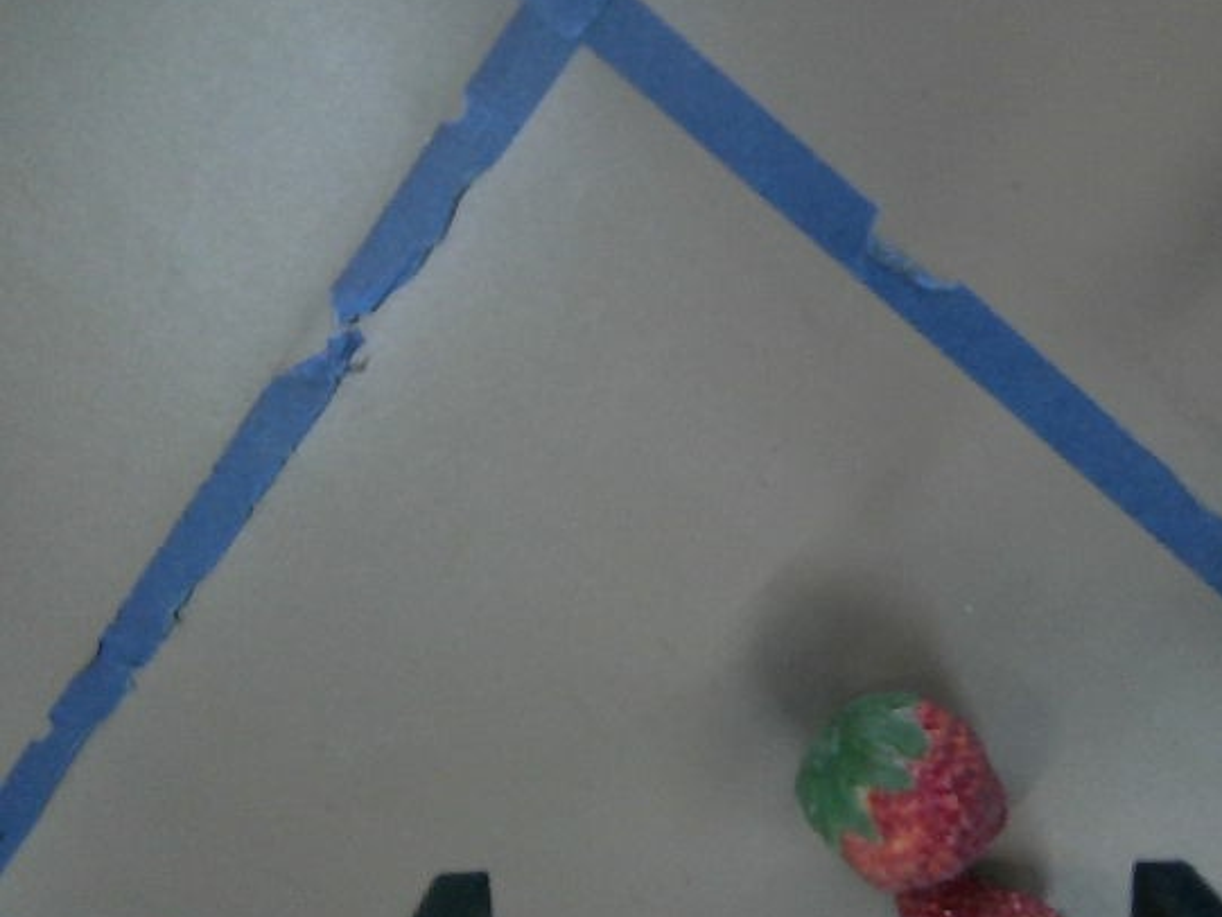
Q1. Is the width of the strawberry @ (900, 791) above 0.06 meters?
A1. no

